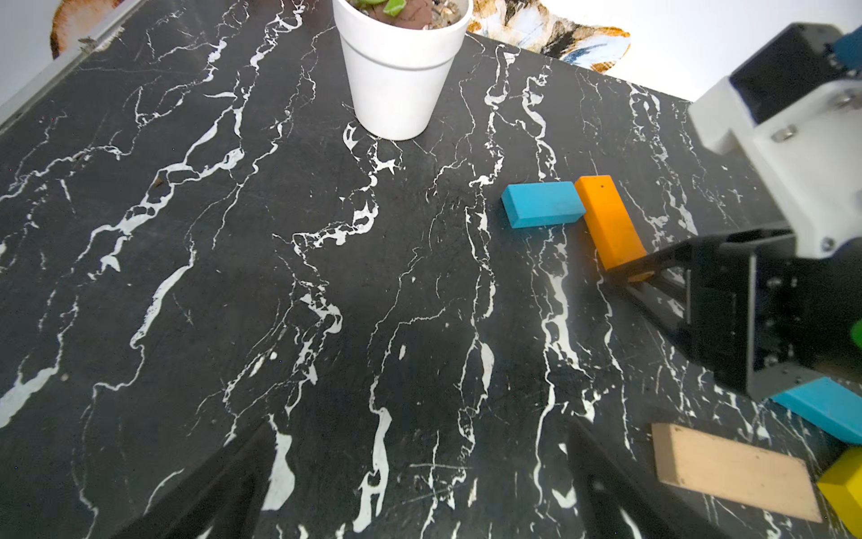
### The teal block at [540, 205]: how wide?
0.033m

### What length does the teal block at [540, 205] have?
0.063m

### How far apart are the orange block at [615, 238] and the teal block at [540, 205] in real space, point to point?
0.063m

